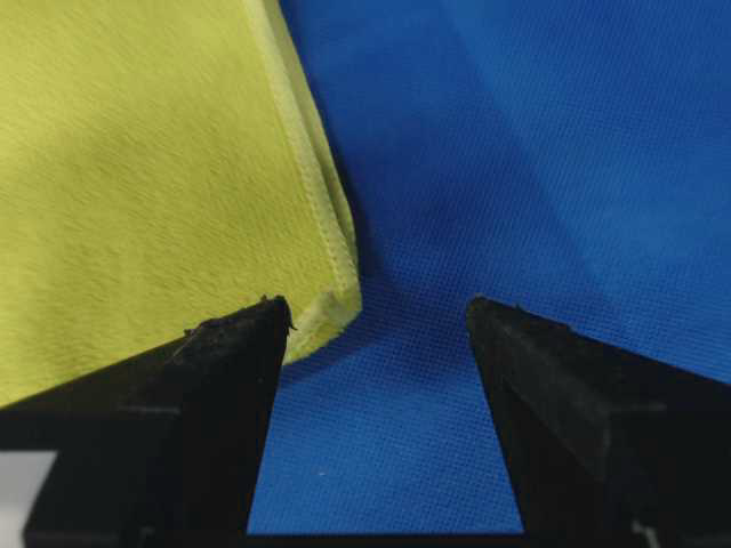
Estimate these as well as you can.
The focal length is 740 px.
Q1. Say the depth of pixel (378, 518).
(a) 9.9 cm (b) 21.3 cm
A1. b

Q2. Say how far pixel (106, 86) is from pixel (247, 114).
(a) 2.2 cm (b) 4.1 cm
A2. b

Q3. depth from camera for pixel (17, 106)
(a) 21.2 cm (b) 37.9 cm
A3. a

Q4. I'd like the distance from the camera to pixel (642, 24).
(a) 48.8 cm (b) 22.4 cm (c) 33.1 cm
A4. b

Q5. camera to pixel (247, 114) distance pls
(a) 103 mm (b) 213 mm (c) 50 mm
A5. b

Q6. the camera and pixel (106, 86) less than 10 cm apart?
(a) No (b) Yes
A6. a

